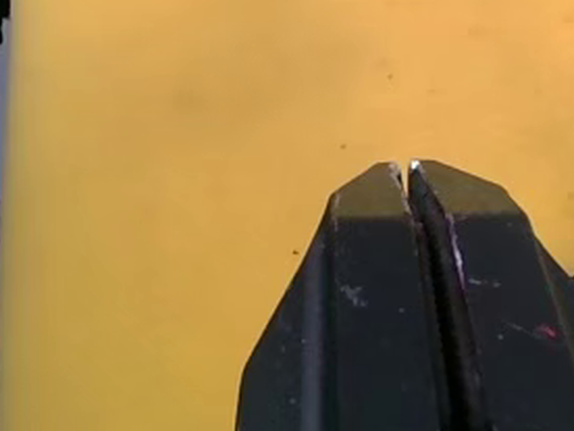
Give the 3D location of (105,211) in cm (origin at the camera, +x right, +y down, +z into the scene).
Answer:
(-5.3, -0.2, 24.7)

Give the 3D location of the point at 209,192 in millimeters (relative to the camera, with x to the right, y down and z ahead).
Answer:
(-22, -7, 237)

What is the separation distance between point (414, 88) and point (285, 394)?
17.6cm

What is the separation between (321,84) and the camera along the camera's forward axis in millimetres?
242

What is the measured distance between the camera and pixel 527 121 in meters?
0.214

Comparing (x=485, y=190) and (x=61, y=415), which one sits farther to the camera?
(x=61, y=415)

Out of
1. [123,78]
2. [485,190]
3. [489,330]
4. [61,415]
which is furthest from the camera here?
[123,78]

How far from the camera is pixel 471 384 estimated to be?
0.207 feet

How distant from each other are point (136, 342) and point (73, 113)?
8.7 centimetres

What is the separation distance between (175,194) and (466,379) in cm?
18.4

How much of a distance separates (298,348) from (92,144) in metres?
0.204

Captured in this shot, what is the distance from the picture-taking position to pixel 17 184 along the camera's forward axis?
0.264 m

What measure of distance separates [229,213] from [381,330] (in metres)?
0.168

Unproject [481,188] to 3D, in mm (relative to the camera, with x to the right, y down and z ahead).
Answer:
(21, -3, 88)

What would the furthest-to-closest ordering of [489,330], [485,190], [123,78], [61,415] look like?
1. [123,78]
2. [61,415]
3. [485,190]
4. [489,330]

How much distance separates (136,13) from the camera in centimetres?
28.3

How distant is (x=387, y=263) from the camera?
72mm

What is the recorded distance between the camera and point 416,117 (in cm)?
22.6

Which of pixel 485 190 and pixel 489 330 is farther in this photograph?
pixel 485 190

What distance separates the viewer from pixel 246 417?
0.069m

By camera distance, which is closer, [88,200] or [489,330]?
[489,330]

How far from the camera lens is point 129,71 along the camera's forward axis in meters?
0.270
